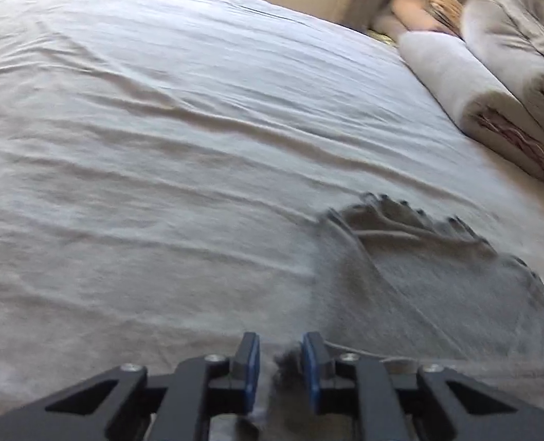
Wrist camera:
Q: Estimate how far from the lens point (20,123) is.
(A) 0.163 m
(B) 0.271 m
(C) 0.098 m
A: (B) 0.271 m
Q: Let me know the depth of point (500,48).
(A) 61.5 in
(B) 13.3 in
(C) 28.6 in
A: (C) 28.6 in
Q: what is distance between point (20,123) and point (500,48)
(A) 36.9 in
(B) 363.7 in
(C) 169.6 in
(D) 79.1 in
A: (A) 36.9 in
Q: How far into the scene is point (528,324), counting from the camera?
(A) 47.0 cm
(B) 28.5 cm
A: (B) 28.5 cm
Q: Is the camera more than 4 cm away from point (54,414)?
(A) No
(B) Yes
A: (B) Yes
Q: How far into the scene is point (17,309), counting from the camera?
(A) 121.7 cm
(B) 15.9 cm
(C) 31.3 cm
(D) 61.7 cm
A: (B) 15.9 cm
